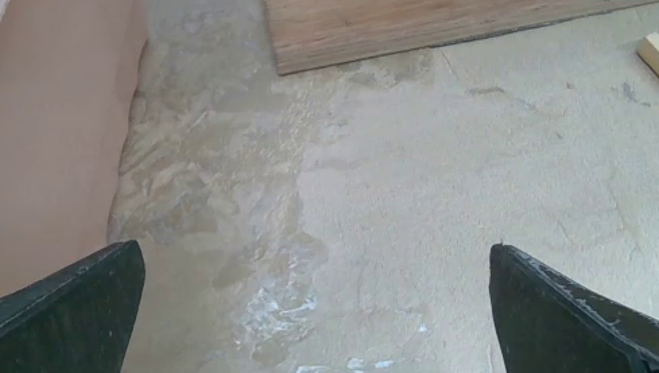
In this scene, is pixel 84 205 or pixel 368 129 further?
pixel 368 129

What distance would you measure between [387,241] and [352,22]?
11.8cm

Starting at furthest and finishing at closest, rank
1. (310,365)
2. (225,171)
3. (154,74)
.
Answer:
1. (154,74)
2. (225,171)
3. (310,365)

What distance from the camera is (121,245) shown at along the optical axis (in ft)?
0.462

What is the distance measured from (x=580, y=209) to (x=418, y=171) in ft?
0.237

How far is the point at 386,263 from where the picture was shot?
9.70 inches

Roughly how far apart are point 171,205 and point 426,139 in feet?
0.399

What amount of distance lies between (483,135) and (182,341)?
162 millimetres

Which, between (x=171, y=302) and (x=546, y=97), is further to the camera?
(x=546, y=97)

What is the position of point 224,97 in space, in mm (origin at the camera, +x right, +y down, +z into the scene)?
(-53, -45, 293)

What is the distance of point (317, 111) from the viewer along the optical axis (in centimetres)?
28.6

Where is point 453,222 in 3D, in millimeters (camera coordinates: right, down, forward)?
(54, 16, 253)

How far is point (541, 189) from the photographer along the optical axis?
25.8cm

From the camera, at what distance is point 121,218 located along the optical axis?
264 millimetres

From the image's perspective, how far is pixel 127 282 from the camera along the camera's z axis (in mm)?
140

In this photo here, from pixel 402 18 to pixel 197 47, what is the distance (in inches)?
4.33

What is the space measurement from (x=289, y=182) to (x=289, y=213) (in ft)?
0.051

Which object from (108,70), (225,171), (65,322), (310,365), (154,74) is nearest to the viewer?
(65,322)

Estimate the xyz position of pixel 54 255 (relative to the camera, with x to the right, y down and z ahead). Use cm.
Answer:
(-9.5, 2.4, 20.3)

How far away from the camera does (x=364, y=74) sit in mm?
295

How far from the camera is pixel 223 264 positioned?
250 mm

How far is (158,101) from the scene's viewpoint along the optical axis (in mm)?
294

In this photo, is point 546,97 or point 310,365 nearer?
point 310,365
